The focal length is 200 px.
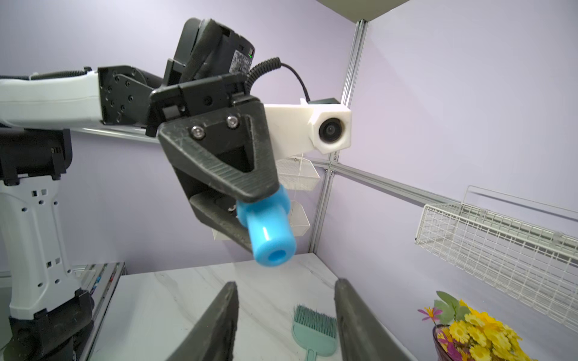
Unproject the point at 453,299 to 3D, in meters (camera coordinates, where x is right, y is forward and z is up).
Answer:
(0.287, 0.345, -0.197)

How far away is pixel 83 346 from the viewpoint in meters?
0.408

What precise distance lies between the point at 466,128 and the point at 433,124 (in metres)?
0.078

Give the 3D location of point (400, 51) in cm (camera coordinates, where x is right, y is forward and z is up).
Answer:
(37.4, 65.6, 37.5)

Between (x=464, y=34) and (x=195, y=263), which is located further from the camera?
(x=195, y=263)

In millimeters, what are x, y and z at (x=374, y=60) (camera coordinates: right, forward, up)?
(329, 749, 398)

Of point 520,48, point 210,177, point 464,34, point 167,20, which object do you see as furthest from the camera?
point 167,20

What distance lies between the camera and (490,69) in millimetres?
455

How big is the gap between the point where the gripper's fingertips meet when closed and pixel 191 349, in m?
0.045

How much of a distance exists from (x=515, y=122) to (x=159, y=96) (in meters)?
0.624

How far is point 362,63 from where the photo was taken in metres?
0.806

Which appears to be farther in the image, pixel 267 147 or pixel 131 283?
pixel 131 283

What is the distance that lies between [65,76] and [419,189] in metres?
0.741

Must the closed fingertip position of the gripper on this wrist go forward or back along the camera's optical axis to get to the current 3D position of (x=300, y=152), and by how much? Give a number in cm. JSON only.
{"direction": "forward", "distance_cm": 8.8}

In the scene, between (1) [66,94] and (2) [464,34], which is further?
(2) [464,34]

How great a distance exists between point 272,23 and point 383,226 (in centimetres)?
72.7

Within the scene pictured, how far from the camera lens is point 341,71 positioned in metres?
0.830

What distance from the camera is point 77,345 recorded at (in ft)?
1.317

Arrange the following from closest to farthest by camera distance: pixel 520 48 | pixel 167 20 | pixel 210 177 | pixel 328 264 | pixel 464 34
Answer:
pixel 210 177
pixel 520 48
pixel 464 34
pixel 167 20
pixel 328 264

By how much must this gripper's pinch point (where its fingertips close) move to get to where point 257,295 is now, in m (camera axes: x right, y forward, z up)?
(-0.087, 0.532, -0.296)

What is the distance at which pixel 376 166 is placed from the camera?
706mm

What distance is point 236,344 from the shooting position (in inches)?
18.63

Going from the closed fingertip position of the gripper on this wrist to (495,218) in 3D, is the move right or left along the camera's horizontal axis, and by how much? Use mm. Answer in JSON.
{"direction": "right", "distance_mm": 435}

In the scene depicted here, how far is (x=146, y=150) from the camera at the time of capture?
61.0 centimetres

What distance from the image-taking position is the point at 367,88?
76.8 cm

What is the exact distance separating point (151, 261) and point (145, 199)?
0.207 metres

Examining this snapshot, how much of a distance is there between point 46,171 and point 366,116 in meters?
0.835
